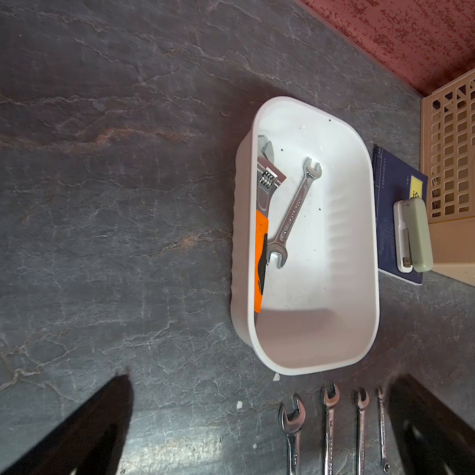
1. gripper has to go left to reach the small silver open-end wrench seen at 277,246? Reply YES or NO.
NO
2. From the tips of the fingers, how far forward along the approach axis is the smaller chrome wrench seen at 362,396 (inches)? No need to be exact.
6 inches
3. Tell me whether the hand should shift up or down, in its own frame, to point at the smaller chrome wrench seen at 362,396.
down
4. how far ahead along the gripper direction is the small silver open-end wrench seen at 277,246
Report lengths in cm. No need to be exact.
21 centimeters
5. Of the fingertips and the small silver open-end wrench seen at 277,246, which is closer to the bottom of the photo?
the fingertips
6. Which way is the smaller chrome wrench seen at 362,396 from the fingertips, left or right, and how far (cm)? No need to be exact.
right: 14 centimeters
